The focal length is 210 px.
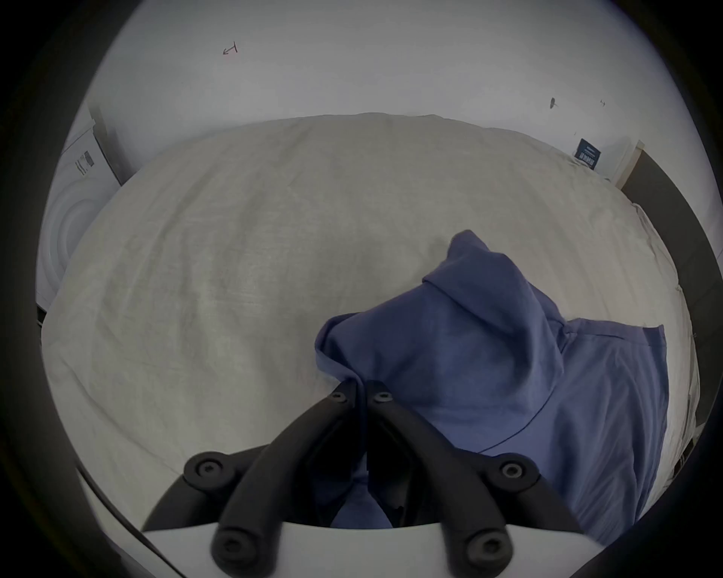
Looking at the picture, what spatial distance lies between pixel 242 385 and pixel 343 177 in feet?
0.735

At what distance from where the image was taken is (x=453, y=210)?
194 mm

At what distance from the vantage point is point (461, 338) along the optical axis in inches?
4.13

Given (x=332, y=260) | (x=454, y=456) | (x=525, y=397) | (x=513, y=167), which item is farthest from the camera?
(x=513, y=167)

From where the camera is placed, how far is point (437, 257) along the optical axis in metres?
0.161

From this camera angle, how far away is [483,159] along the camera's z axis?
0.277 meters

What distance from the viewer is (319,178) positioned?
0.720ft

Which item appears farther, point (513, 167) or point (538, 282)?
point (513, 167)

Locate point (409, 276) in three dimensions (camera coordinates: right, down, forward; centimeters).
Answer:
(3.4, -0.9, 15.1)

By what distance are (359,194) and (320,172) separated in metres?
0.071

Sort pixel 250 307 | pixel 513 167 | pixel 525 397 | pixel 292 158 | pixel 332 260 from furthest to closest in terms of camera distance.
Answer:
pixel 513 167, pixel 292 158, pixel 332 260, pixel 250 307, pixel 525 397

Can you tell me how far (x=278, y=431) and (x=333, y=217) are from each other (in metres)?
0.169

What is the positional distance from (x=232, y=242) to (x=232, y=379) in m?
0.120

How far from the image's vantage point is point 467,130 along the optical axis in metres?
0.374

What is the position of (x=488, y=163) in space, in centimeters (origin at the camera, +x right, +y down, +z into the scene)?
(20.7, -20.8, 27.0)

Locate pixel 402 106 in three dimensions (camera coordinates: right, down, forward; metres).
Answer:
(0.113, -0.513, 0.447)

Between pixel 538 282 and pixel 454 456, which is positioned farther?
pixel 538 282

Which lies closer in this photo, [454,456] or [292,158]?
[454,456]

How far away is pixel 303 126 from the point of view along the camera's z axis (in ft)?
1.136

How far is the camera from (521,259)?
163mm

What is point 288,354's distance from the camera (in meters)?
0.121

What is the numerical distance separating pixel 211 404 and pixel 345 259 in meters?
0.138

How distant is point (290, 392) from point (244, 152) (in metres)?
0.381
